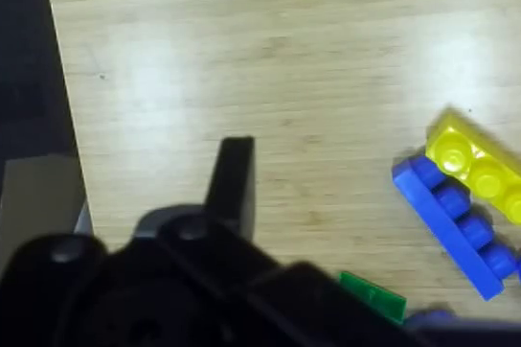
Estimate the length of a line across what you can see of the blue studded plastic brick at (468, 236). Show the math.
True size ≈ 11.8 cm
Edge pixels: (409, 159), (501, 278)
Size in pixels = √((501 − 409)² + (278 − 159)²) = 150 px
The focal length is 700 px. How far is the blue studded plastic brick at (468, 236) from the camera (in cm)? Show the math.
Depth = focal length × true size / size in pixels = 700 × 11.8 / 150 = 55.1 cm
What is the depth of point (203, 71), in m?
0.614
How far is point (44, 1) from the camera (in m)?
1.704
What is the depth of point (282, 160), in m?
0.617
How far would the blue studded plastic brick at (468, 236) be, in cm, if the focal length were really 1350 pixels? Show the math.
Depth = focal length × true size / size in pixels = 1350 × 11.8 / 150 = 106.2 cm
